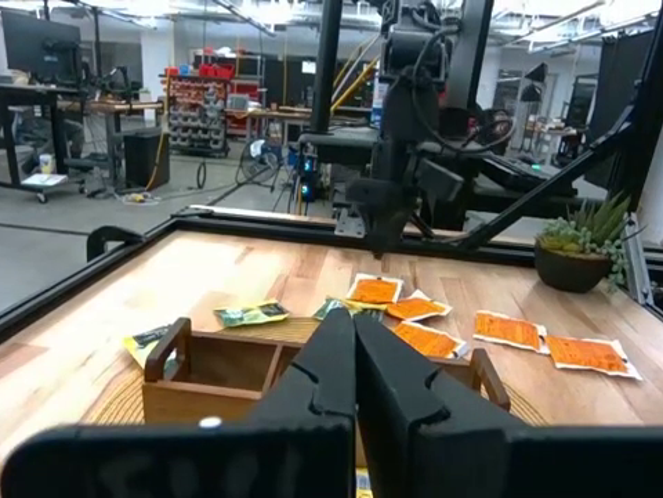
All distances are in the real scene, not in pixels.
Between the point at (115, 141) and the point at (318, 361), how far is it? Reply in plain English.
Estimated: 4.08 m.

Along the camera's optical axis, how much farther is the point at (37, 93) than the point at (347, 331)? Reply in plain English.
Roughly 3.24 m farther from the camera.

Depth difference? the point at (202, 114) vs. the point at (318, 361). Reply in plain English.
It's 4.05 m deeper.

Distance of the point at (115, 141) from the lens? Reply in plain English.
I'd estimate 3.63 m.

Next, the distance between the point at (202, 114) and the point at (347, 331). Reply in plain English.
Around 4.40 m.

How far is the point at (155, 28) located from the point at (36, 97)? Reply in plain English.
About 1.39 m apart.

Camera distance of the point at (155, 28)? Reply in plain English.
Depth: 4.17 m.

